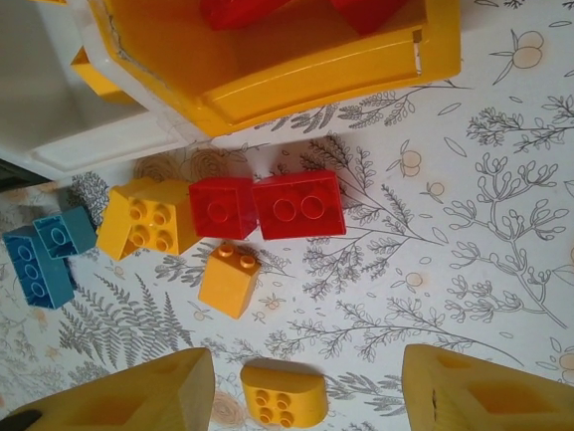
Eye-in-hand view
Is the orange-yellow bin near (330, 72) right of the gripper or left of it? From what I can see, right.
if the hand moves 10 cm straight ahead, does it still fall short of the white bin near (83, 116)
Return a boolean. true
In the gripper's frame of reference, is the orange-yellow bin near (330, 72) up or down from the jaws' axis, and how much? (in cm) The gripper's vertical error to the orange-yellow bin near (330, 72), expressed in its own frame, is 5.8 cm up.
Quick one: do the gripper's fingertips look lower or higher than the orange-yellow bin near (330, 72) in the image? The gripper's fingertips are lower in the image.
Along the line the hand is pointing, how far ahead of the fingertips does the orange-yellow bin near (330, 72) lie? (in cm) It's 9.7 cm.
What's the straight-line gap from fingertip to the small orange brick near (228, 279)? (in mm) About 160 mm from the small orange brick near (228, 279).
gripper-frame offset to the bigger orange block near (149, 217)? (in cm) The fingertips will meet the bigger orange block near (149, 217) after a gripper-frame move of 8.7 cm left, 2.1 cm down and 12.8 cm forward.
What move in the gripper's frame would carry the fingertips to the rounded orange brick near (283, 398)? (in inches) The fingertips will meet the rounded orange brick near (283, 398) after a gripper-frame move of 0.6 in left, 6.0 in down and 4.5 in forward.
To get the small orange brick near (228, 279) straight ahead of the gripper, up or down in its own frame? To aim directly at the small orange brick near (228, 279), the end effector must shift, in its own frame, down.
